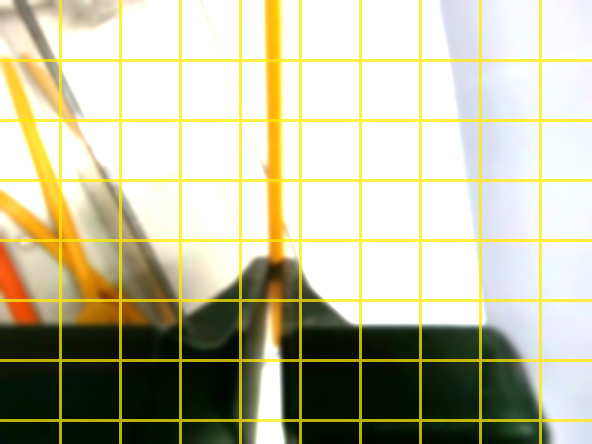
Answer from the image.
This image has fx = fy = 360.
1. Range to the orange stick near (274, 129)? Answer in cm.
11.3 cm
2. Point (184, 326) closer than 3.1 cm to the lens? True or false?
false
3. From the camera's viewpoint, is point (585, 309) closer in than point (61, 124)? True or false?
false
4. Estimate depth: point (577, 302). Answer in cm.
49.4 cm
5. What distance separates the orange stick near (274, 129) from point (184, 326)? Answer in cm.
6.5 cm
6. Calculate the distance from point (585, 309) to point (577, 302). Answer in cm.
1.2 cm
